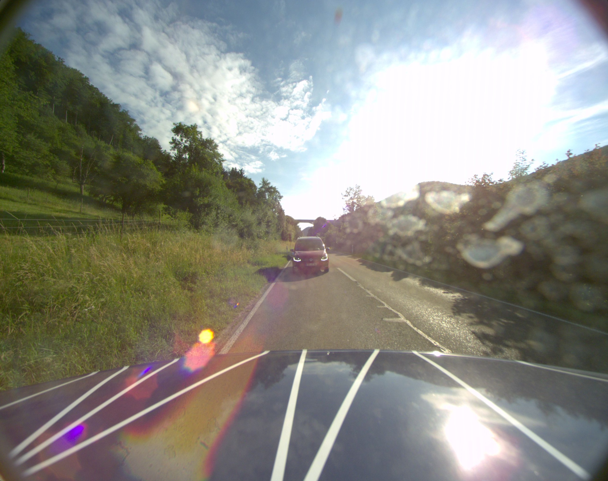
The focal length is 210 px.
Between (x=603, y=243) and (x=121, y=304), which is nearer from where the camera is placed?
(x=121, y=304)

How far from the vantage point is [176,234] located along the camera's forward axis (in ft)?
35.6

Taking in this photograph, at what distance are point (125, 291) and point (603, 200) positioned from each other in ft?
40.5

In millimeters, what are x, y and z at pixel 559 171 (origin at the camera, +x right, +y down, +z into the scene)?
(8746, -2460, 7350)

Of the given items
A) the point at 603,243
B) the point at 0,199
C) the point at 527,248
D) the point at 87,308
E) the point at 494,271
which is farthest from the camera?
the point at 0,199

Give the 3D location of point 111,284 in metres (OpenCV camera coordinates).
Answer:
(-3.79, 0.80, 4.17)

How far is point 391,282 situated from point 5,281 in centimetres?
964

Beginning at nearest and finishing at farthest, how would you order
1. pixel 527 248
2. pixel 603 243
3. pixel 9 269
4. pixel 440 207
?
pixel 9 269, pixel 603 243, pixel 527 248, pixel 440 207

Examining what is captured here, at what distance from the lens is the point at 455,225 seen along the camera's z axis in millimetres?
9228

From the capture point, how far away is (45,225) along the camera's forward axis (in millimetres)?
10015

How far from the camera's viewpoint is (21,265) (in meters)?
4.52

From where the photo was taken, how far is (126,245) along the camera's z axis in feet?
21.2

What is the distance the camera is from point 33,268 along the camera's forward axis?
445cm

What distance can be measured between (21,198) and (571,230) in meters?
32.7

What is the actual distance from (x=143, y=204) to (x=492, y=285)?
3817 cm

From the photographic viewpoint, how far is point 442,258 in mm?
14223

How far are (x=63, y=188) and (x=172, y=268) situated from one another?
126ft

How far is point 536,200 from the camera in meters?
8.16

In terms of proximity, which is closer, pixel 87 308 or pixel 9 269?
pixel 87 308

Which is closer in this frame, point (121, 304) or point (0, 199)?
point (121, 304)

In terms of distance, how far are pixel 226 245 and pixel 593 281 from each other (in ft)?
51.5

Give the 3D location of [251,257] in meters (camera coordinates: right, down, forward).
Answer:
(-3.60, 0.95, 14.28)

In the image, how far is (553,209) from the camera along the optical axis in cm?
723
